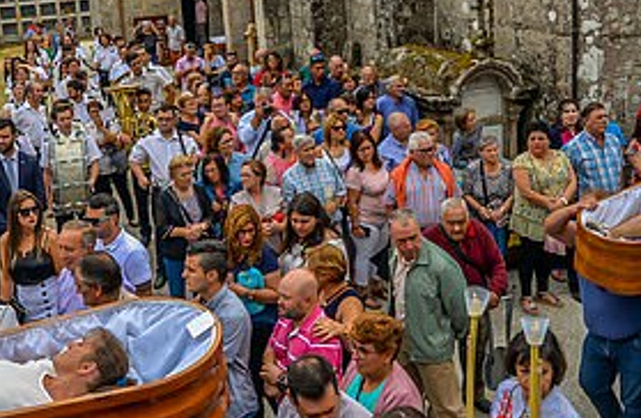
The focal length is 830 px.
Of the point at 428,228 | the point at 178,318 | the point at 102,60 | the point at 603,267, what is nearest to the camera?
the point at 178,318

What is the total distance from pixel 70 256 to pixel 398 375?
7.54 feet

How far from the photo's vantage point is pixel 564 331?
694 centimetres

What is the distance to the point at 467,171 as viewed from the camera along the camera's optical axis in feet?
23.5

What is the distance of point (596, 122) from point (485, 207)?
44.9 inches

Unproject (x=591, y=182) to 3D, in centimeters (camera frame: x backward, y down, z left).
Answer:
(-703, -23, -225)

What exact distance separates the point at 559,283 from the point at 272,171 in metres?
2.89

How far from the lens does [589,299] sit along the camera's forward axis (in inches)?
195

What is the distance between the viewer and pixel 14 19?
38155 mm

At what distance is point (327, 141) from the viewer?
7.19 m

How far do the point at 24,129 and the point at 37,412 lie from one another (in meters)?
7.23

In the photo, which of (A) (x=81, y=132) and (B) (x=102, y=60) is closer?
(A) (x=81, y=132)

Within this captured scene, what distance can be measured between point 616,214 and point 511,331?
172 centimetres

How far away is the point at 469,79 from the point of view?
29.2 ft

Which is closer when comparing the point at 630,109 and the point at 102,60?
the point at 630,109

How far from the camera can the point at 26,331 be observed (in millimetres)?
3932

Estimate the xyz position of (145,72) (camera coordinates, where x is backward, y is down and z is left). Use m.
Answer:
(-12.97, -2.18, 2.78)

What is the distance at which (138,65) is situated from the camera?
1305 cm

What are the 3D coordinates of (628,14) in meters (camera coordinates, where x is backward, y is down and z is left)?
(-8.12, -1.91, -3.00)

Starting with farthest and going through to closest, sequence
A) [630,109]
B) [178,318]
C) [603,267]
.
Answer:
[630,109], [603,267], [178,318]

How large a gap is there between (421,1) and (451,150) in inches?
167

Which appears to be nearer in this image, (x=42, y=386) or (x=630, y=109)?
(x=42, y=386)

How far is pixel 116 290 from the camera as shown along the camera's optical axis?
4.50 m
